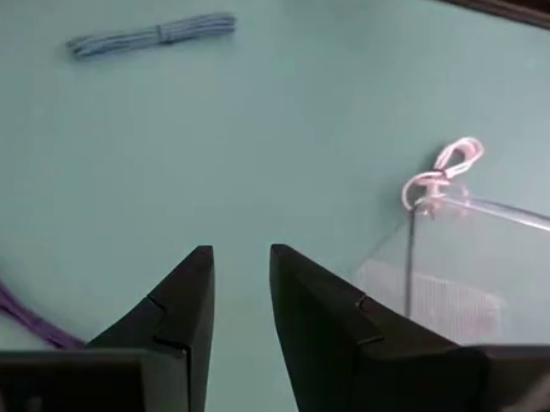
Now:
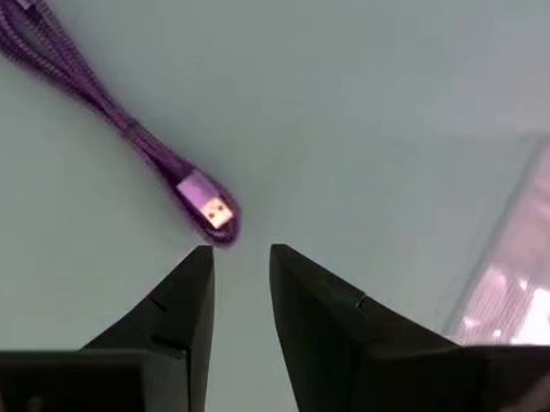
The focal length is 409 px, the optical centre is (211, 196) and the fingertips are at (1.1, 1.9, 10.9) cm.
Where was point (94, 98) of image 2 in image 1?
[9, 307]
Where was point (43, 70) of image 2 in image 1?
out of view
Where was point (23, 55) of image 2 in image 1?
out of view
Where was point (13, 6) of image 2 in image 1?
out of view
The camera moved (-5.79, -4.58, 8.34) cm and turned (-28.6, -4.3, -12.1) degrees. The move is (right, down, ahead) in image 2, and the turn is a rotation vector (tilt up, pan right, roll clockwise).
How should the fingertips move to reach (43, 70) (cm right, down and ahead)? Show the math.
Same point in image 1: out of view, so can't triangulate
Depth by eye ≈ 19.3 cm
Right of the camera = (x - centre x) · depth / focal length = (43 - 211) · 19.3 / 409 = -7.9 cm
Down from the camera = (y - centre y) · depth / focal length = (70 - 196) · 19.3 / 409 = -5.9 cm
From the fingertips = (right, down, depth) - fingertips = (-7.9, -5.9, 19.3) - (1.1, 1.9, 10.9) = (-9.0, -7.8, 8.4) cm
Is that point where the fingertips would close? no
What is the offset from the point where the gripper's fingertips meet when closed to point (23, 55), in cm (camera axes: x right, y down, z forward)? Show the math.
Same point in image 1: out of view, so can't triangulate
Depth by eye ≈ 19.0 cm
Right of the camera ≈ -8.9 cm
Down from the camera ≈ -6.6 cm
From the fingertips = (right, down, depth) - fingertips = (-8.9, -6.6, 19.0) - (1.1, 1.9, 10.9) = (-10.0, -8.5, 8.1) cm
Is that point where the fingertips would close? no
